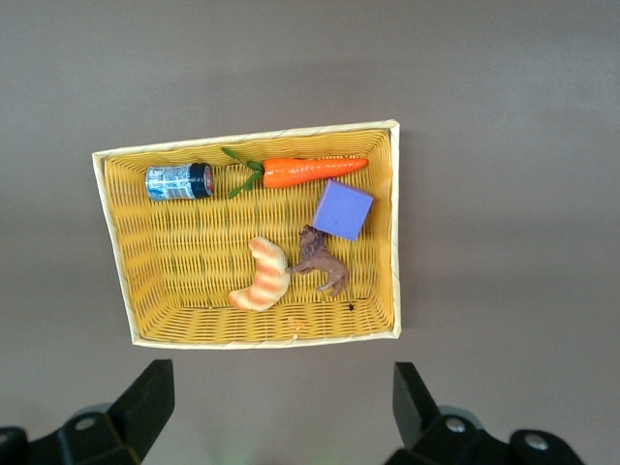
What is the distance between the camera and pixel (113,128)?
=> 53.1 centimeters
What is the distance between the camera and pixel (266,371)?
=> 60.5 centimeters
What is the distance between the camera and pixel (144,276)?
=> 55.0 centimeters
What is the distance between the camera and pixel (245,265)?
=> 56.6 centimeters
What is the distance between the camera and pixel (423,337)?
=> 57.8 centimeters
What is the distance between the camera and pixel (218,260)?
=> 56.5 centimeters
